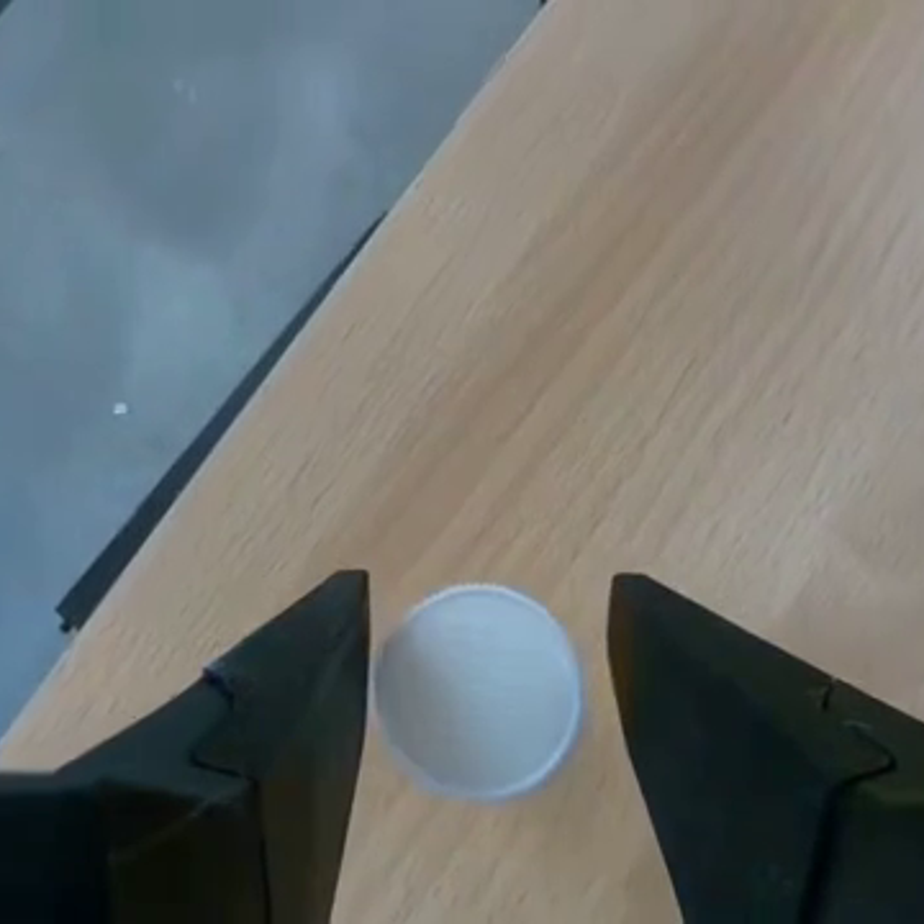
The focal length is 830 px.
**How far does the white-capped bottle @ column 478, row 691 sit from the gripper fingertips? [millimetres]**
I'd put it at 13 millimetres.

